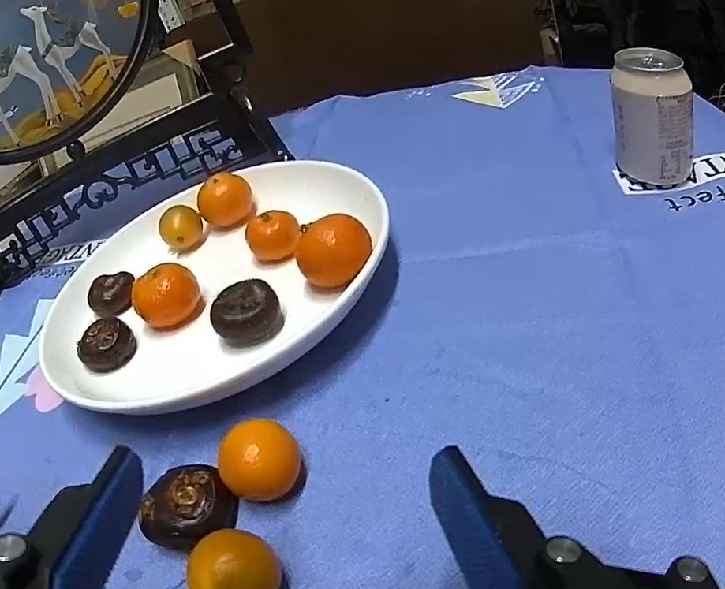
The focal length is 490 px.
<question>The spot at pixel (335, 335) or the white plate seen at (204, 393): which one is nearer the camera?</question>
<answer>white plate seen at (204, 393)</answer>
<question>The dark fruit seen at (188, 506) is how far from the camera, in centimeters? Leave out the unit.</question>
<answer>18.2</answer>
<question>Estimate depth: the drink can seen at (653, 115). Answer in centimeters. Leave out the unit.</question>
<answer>27.0</answer>
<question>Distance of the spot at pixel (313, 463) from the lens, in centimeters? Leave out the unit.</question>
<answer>21.0</answer>
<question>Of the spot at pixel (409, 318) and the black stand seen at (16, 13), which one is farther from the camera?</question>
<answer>black stand seen at (16, 13)</answer>
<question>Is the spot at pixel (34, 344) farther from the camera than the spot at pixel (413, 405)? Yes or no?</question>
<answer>yes</answer>
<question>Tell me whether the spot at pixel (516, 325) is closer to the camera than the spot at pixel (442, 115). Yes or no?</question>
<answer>yes</answer>
